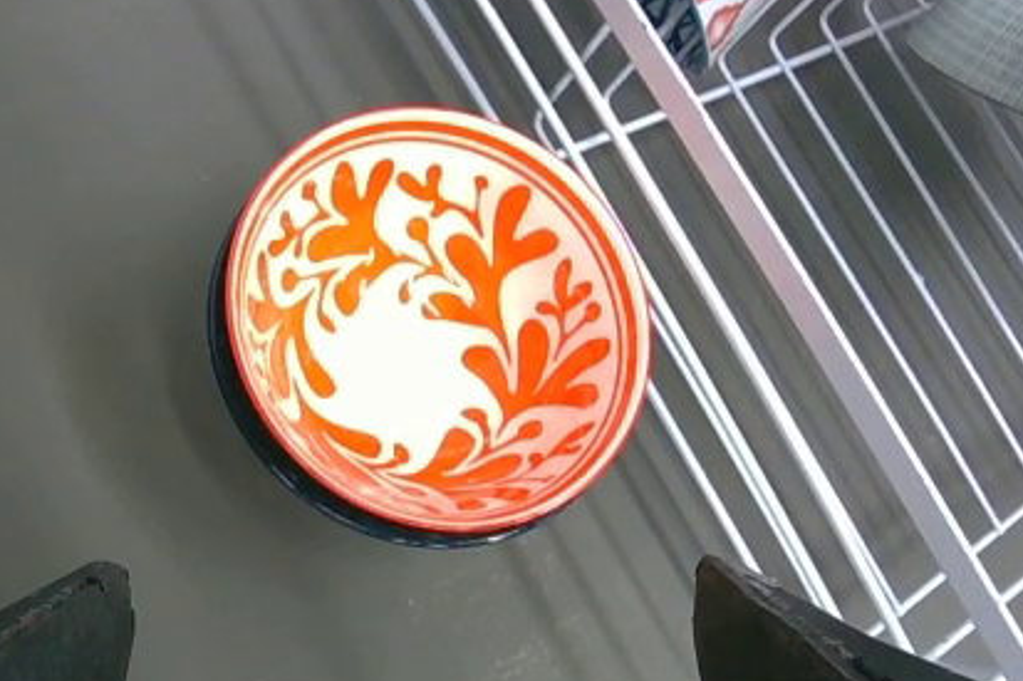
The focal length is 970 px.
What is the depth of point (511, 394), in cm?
29.2
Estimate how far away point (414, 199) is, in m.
0.282
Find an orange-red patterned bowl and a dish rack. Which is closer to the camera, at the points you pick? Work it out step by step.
Orange-red patterned bowl: at (442, 333), depth ~ 29.6 cm
Dish rack: at (915, 402), depth ~ 37.8 cm
Depths: 29.6 < 37.8
Closer: orange-red patterned bowl
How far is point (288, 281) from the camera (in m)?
0.272
